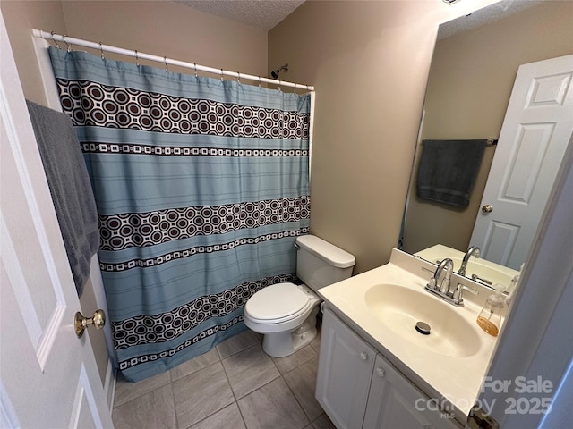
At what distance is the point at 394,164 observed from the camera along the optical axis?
130 centimetres

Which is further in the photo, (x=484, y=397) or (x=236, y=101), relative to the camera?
(x=236, y=101)

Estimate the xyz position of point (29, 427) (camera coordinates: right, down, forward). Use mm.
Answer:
(-405, 337, 366)

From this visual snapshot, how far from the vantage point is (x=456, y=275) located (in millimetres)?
1081

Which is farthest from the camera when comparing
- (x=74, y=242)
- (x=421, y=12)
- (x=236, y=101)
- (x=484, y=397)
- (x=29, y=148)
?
(x=236, y=101)

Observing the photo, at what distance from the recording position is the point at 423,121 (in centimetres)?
116

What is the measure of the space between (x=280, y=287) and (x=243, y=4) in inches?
84.5

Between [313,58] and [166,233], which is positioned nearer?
[166,233]

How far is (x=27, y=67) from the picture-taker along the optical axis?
86cm

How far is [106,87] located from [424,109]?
1.56 meters

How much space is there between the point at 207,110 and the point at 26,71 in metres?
0.74

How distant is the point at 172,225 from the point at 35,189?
0.94 metres

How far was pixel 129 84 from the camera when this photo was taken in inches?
46.2

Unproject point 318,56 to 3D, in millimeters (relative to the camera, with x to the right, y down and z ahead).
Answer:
(227, -1131, 1656)

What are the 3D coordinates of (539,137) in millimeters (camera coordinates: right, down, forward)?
(916, -281, 838)

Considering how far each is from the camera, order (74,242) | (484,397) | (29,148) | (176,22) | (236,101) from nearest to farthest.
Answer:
(484,397), (29,148), (74,242), (236,101), (176,22)

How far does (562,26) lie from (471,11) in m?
0.32

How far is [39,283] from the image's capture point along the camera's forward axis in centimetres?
47

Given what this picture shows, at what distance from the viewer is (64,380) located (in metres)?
0.51

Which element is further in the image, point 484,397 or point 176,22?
point 176,22

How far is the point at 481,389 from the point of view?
1.43ft

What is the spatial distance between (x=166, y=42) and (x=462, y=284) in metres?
2.49

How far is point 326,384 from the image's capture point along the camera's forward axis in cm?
118
